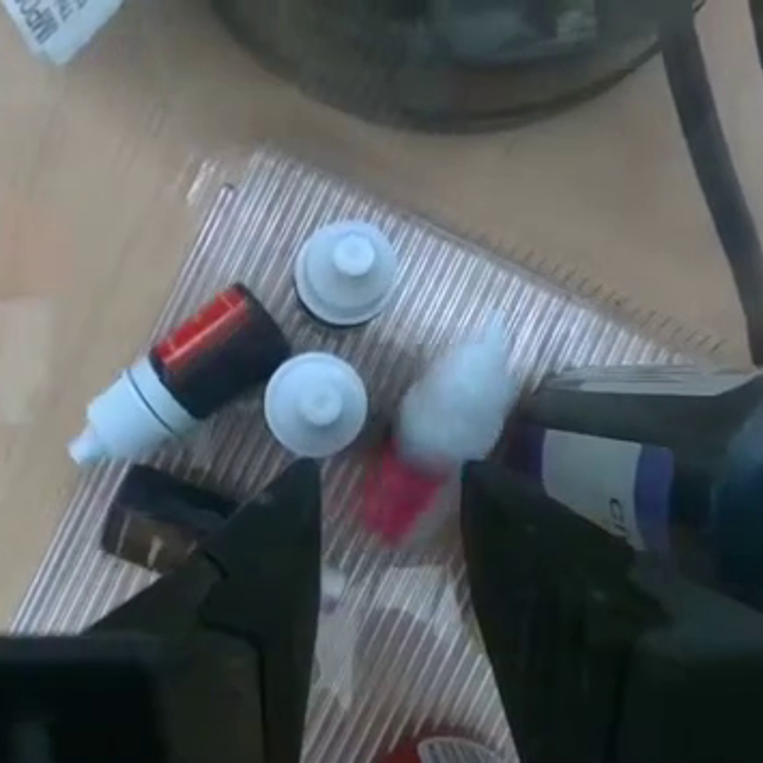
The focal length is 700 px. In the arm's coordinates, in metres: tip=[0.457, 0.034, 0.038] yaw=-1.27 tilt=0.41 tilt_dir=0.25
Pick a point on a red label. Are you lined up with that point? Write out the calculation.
Red label: at (220, 319)
Where the gripper would land: (352, 480)
Gap right in the image ≈ -0.027 m
Gap up in the image ≈ 0.031 m
Image right, in the arm's axes = (cos(yaw), sin(yaw)) = (cos(-1.27), sin(-1.27)) = (0.296, -0.955)
Image up, in the arm's axes = (-sin(yaw), cos(yaw)) = (0.955, 0.296)
Move = gap right × image right + gap up × image up = -0.027 × (0.296, -0.955) + 0.031 × (0.955, 0.296) = (0.022, 0.035) m
New position = tip + move = (0.457, 0.034) + (0.022, 0.035) = (0.479, 0.069) m
Length of the move = √(0.022² + 0.035²) = 0.041 m
Lined up (within 0.02 m)? 0.041 ≥ 0.02, so no
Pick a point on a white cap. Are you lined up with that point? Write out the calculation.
White cap: at (317, 390)
Where the gripper would land: (352, 480)
Gap right in the image ≈ -0.009 m
Gap up in the image ≈ 0.018 m
Image right, in the arm's axes = (cos(yaw), sin(yaw)) = (cos(-1.27), sin(-1.27)) = (0.296, -0.955)
Image up, in the arm's axes = (-sin(yaw), cos(yaw)) = (0.955, 0.296)
Move = gap right × image right + gap up × image up = -0.009 × (0.296, -0.955) + 0.018 × (0.955, 0.296) = (0.015, 0.014) m
New position = tip + move = (0.457, 0.034) + (0.015, 0.014) = (0.472, 0.048) m
Length of the move = √(0.015² + 0.014²) = 0.021 m
Lined up (within 0.02 m)? 0.021 ≥ 0.02, so no
